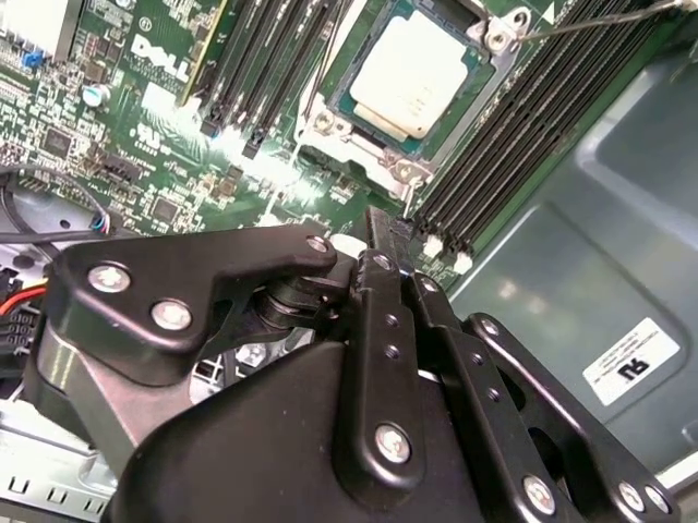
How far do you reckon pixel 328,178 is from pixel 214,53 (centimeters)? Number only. 7.8
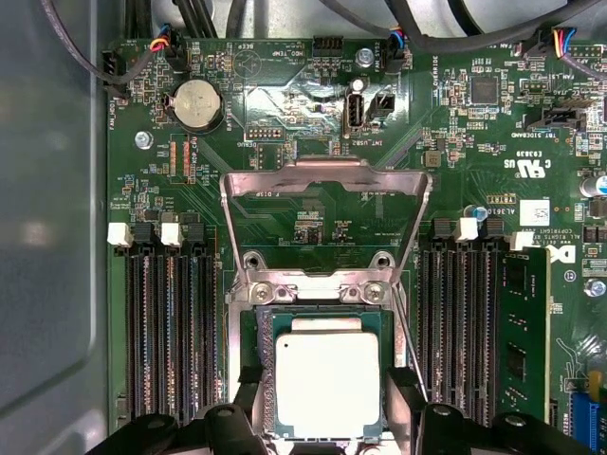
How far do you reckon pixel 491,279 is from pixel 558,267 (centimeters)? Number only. 3.3
